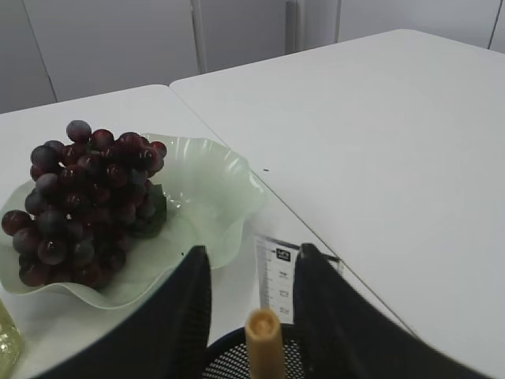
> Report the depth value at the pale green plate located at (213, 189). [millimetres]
Approx. 394 mm.
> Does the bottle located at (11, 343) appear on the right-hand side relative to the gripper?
No.
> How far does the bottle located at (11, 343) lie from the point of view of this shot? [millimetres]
Approx. 263 mm.
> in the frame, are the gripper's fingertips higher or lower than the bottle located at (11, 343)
Higher.
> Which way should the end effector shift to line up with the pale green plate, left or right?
Left.
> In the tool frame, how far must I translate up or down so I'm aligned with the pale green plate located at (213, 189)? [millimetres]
Down by 104 mm.
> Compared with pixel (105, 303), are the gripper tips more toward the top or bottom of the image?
Top.
